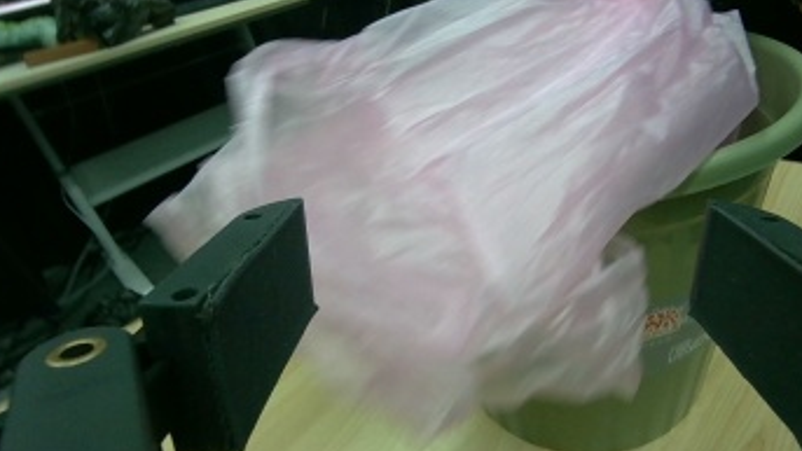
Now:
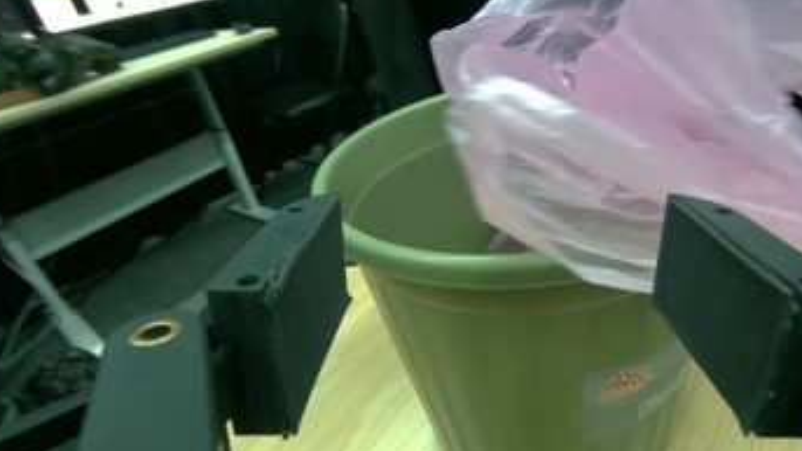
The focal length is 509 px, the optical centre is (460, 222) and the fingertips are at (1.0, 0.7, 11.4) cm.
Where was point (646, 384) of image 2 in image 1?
[678, 328]
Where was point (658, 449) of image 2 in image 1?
[685, 402]
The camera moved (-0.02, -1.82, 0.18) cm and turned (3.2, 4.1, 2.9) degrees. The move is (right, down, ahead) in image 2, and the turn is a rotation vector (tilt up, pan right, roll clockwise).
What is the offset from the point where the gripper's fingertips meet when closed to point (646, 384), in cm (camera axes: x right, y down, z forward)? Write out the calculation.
In image 1: (678, 328)
Lens distortion: small
Corrected for the turn = (678, 328) rotated by (-3.2, -4.1, -2.9) degrees = (644, 344)
Shift in y = 344 − 384 = -40 px
Pixels from centre = 344 − 222 = 122 px
Depth = (focal length × move down − pixels from centre × move ahead) / shift = (509 × (-1.82) − 122 × 0.18) / (-40) = (-926.38 − 21.96) / (-40) = -948.34 / (-40) = 23.7 cm
Right of the camera = (x − centre x) × depth / focal length = (646 − 460) × 23.7 / 509 = 8.7 cm
Down from the camera = (y − centre y) × depth / focal length = (384 − 222) × 23.7 / 509 = 7.5 cm
From the fingertips = (right, down, depth) − fingertips = (8.7, 7.5, 23.7) − (1.0, 0.7, 11.4) = (7.7, 6.8, 12.3) cm
Between the fingers? no
